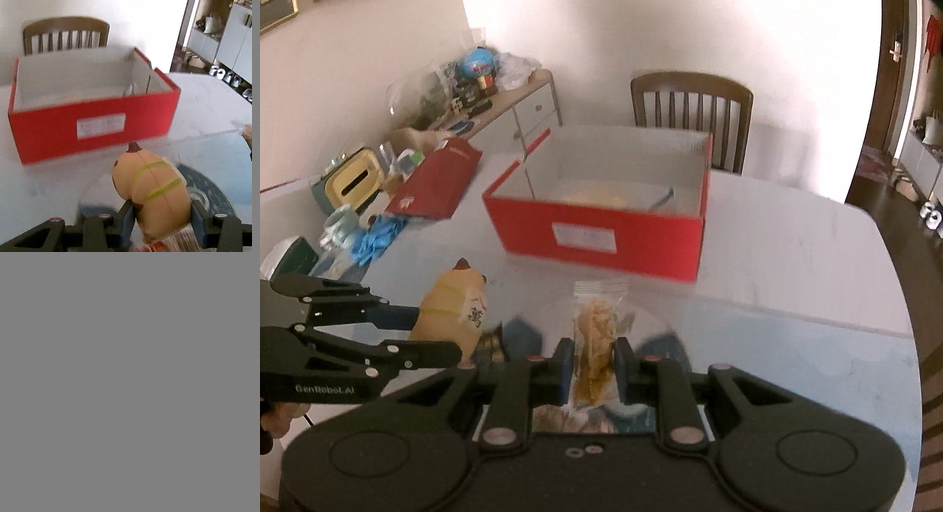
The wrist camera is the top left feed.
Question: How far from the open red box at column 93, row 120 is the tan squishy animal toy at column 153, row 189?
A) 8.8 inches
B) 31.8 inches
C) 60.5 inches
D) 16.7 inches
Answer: A

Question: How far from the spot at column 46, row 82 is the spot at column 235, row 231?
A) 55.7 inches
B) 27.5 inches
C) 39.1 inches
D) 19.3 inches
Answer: D

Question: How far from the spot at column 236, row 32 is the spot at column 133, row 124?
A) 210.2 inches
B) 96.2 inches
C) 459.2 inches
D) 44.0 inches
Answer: B

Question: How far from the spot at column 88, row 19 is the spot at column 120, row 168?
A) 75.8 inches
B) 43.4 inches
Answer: B

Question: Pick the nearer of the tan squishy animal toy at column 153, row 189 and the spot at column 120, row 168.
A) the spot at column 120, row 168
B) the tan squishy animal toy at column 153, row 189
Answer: B

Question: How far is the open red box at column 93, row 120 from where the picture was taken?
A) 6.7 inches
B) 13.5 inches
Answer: B

